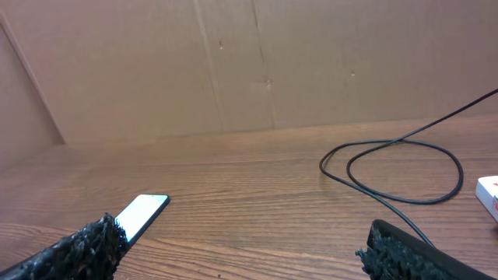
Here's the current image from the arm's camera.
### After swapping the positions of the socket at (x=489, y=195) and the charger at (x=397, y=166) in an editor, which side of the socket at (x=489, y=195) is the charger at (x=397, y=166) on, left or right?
right

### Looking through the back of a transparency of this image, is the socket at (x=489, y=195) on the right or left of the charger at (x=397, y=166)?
left

